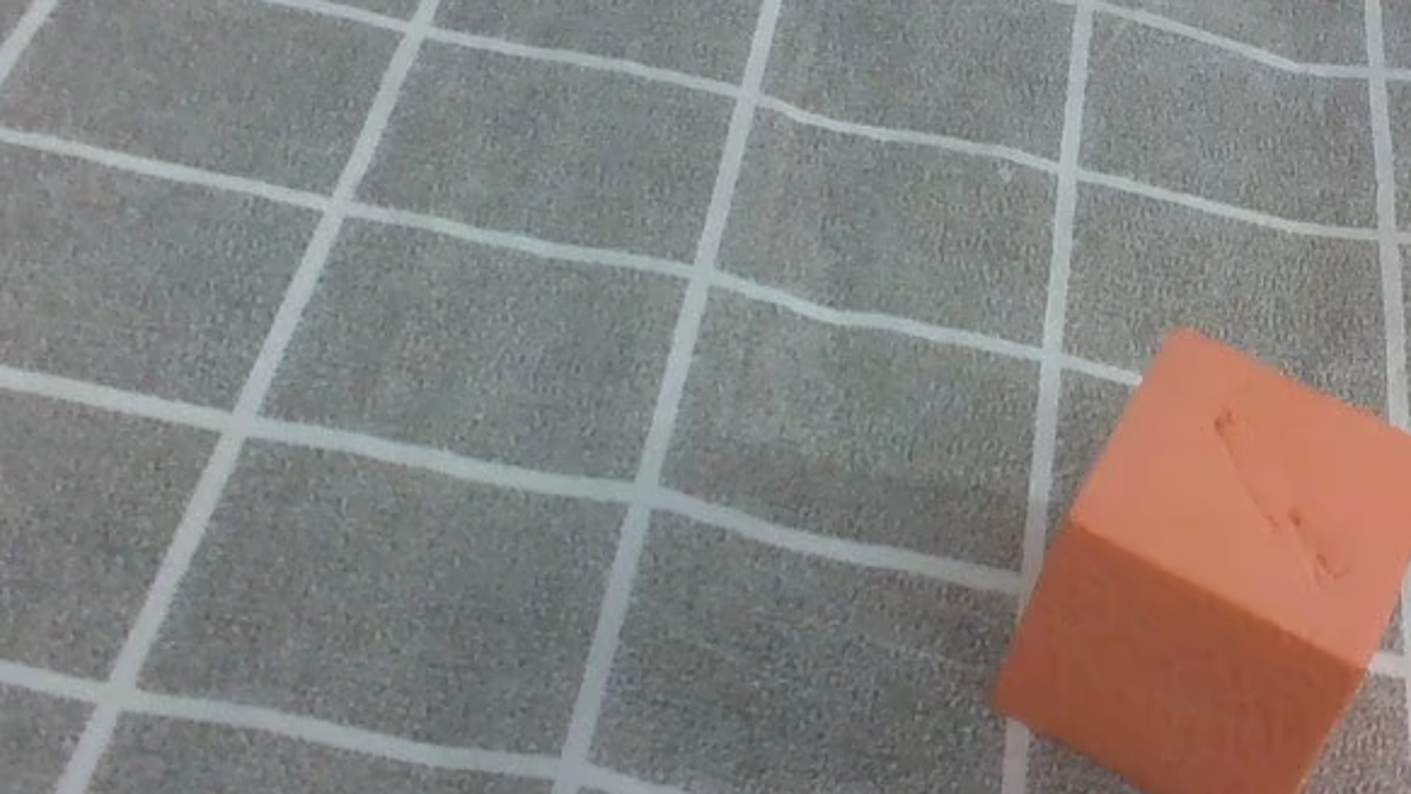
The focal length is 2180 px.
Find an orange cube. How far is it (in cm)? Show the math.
Pixel: (1228, 579)
Edges: (1124, 777), (1318, 390)
Span in pixels = sqrt((1318 - 1124)**2 + (777 - 390)**2) = 433 px
Actual span ~ 4.9 cm
Distance = focal length * actual span / span in pixels = 2180 * 4.9 / 433 = 24.7 cm
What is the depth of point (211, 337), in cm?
26.9
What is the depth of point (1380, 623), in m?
0.226
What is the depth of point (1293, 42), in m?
0.359
